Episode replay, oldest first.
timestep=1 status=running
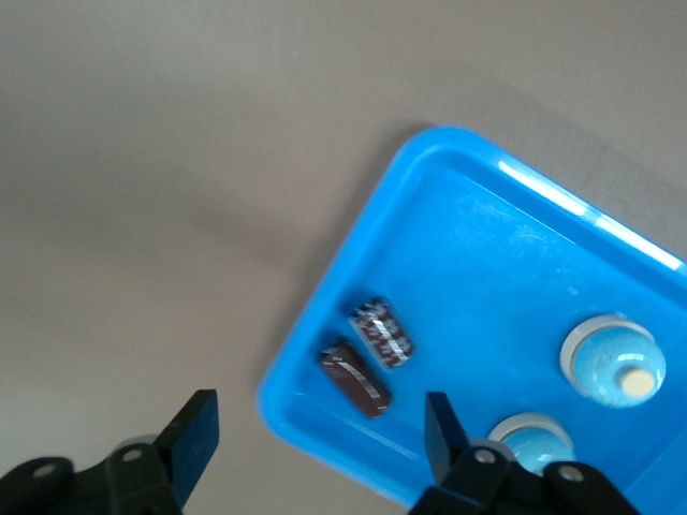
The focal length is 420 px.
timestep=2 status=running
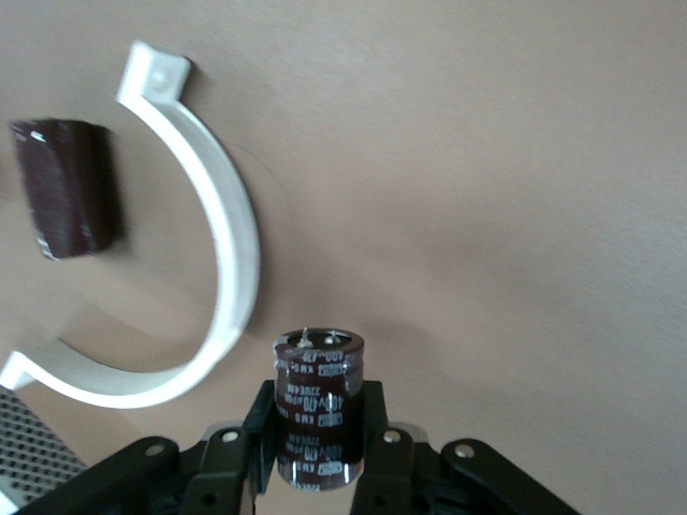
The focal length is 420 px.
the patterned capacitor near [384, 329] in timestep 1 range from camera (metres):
0.293
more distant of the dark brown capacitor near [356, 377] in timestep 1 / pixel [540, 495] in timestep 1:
dark brown capacitor near [356, 377] in timestep 1
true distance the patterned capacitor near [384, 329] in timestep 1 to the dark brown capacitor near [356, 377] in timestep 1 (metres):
0.045
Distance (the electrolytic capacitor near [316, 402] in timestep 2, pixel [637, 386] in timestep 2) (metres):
0.143
